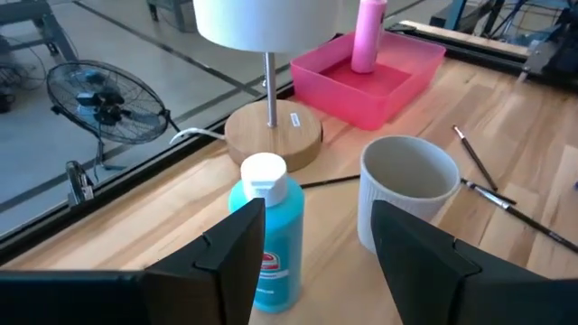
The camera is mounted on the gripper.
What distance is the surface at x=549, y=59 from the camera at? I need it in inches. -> 23.6
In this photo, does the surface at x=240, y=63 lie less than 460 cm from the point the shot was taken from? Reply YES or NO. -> YES
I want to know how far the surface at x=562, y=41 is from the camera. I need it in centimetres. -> 56.0
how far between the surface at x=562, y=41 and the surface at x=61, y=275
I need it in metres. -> 0.802
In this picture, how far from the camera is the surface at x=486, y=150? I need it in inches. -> 17.2
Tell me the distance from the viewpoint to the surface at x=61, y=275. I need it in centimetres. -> 3.5
